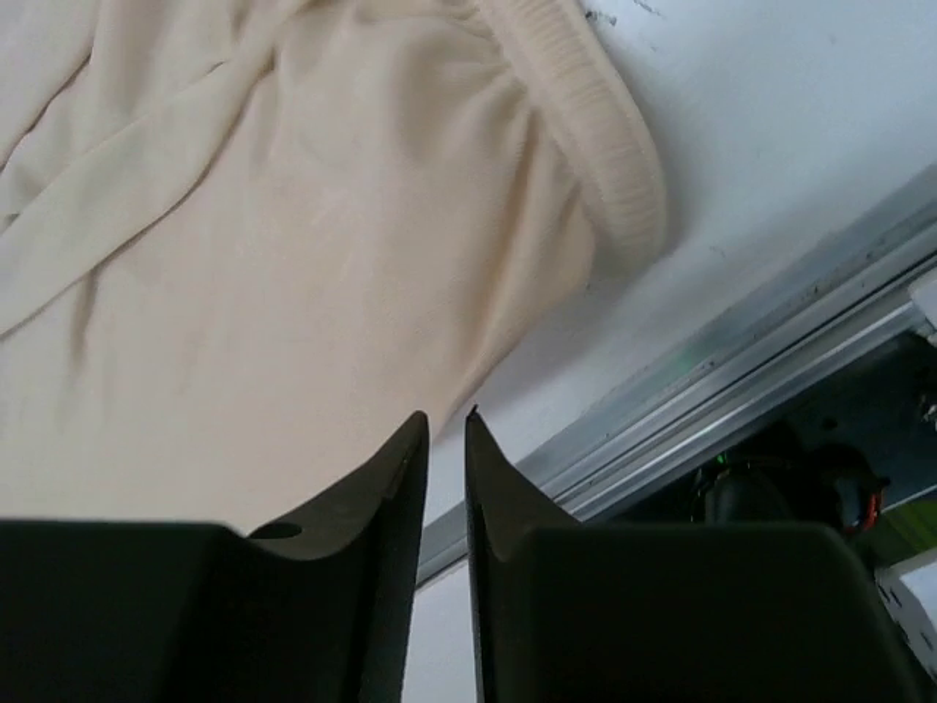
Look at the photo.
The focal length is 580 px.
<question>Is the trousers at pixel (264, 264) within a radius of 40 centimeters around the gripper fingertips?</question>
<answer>yes</answer>
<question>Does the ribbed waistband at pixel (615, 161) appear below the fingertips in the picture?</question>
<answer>No.</answer>
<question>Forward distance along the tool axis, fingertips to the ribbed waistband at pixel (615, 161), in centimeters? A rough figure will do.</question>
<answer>That'd be 13 centimeters.</answer>
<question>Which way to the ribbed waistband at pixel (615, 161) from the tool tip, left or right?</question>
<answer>The ribbed waistband at pixel (615, 161)? right.</answer>
